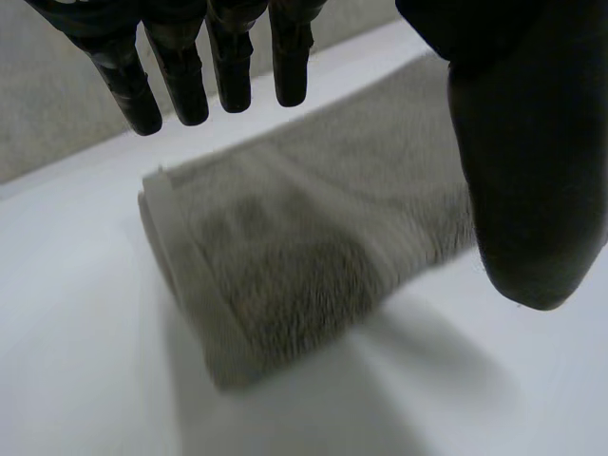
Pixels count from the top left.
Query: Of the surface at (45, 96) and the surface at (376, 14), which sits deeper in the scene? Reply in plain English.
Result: The surface at (376, 14) sits farther back.
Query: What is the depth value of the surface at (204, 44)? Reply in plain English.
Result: Depth: 58.5 centimeters.
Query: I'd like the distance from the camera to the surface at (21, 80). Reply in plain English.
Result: 51.9 centimeters, roughly.
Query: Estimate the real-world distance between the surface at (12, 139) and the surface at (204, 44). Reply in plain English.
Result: My estimate is 31.8 centimeters.
